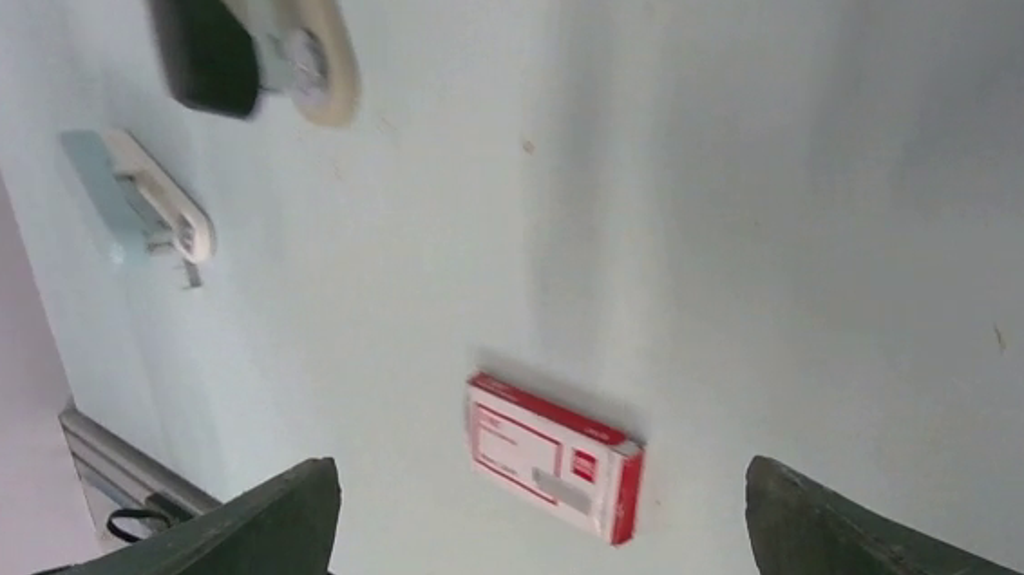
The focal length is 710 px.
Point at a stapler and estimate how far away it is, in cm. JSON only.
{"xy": [250, 24], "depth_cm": 24.1}
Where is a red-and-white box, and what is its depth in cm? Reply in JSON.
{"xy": [563, 460], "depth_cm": 24.2}
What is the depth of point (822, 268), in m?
0.175
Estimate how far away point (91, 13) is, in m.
0.390
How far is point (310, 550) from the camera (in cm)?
13.1
